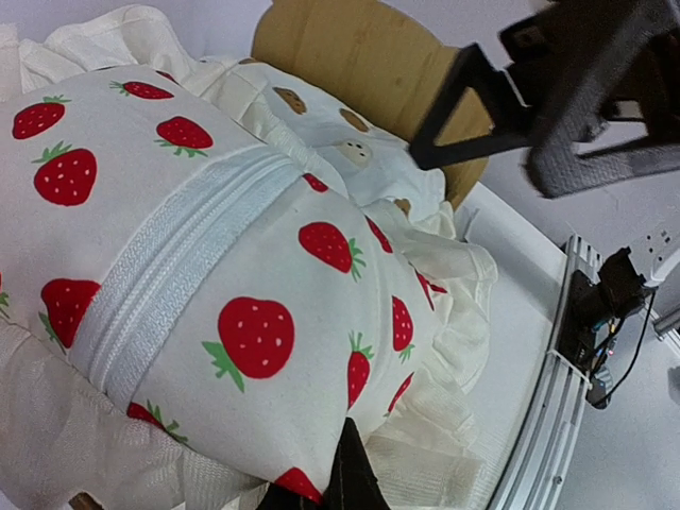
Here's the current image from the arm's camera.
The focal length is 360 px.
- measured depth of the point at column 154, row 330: 6.2 cm
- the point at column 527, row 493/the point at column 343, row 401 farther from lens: the point at column 527, row 493
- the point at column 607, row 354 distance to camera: 44.3 cm
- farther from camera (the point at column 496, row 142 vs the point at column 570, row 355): the point at column 570, row 355
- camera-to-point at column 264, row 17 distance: 44.6 cm
